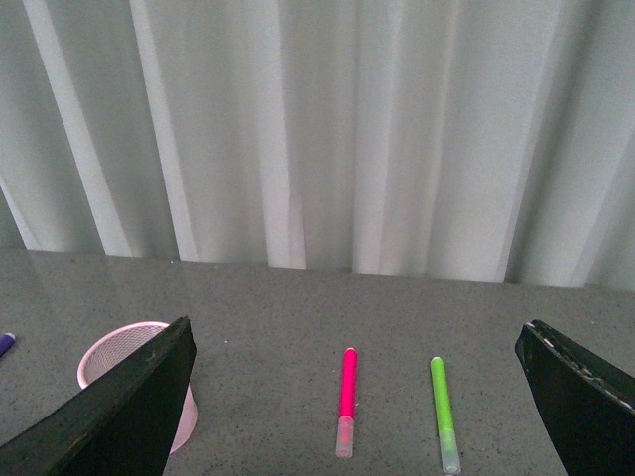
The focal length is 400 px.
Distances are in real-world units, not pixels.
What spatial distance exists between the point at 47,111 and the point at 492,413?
738mm

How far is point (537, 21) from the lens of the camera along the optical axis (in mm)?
437

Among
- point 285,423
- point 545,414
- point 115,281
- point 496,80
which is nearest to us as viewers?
point 545,414

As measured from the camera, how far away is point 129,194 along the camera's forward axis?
0.650 meters

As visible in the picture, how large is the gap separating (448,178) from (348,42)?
231 millimetres

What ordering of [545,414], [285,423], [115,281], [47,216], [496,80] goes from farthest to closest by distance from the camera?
[47,216], [115,281], [496,80], [285,423], [545,414]

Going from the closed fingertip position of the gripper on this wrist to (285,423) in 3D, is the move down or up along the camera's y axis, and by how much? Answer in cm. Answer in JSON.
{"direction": "down", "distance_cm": 16.2}

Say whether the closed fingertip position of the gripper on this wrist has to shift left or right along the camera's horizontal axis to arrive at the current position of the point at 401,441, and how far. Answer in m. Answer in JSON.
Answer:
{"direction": "right", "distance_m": 0.073}

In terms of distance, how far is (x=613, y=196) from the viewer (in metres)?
0.518

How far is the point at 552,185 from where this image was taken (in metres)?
0.554

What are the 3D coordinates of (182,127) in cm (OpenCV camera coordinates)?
(-19.0, -16.2, 55.2)

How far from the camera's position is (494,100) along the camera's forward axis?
0.492m

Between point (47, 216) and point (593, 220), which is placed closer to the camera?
point (593, 220)

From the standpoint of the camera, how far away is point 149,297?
1.919ft

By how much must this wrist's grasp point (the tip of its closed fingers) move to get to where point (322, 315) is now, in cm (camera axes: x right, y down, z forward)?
(-0.1, 7.8, 44.5)

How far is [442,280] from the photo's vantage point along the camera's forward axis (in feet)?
2.021

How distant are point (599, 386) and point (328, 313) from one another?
483 mm

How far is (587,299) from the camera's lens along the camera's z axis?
565mm

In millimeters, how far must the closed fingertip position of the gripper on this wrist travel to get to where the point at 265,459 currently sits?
329

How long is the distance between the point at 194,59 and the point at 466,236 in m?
0.457

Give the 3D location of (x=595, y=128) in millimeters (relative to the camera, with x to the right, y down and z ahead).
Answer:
(348, -143, 489)

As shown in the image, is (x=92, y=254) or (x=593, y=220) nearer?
(x=593, y=220)

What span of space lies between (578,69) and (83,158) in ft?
2.281

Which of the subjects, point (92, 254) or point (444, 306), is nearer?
point (444, 306)

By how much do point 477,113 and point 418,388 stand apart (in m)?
0.351

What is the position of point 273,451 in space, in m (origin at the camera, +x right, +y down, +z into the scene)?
(-0.042, 0.200, 0.375)

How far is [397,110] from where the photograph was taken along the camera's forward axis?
1.687 ft
